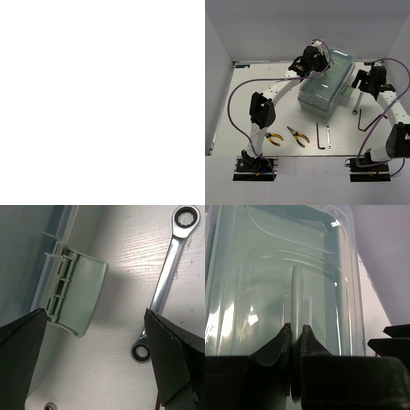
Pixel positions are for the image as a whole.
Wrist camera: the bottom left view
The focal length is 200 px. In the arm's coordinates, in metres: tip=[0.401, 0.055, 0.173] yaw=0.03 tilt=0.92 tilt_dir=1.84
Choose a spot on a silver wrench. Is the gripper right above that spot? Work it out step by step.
Silver wrench: at (168, 264)
Going straight down, the gripper lands at: (130, 302)
Offset right in the picture ≈ 0.056 m
Offset up in the picture ≈ 0.056 m
Picture right, in the arm's axes = (cos(yaw), sin(yaw)) = (cos(0.03), sin(0.03)) = (1.000, 0.030)
Picture up, in the arm's axes = (-sin(yaw), cos(yaw)) = (-0.030, 1.000)
Move = offset right · picture right + offset up · picture up = 0.056 · (1.000, 0.030) + 0.056 · (-0.030, 1.000) = (0.054, 0.058) m
New position = tip + move = (0.401, 0.055) + (0.054, 0.058) = (0.455, 0.113) m
Length of the move = √(0.054² + 0.058²) = 0.079 m
Lined up (within 0.02 m)? 0.079 ≥ 0.02, so no
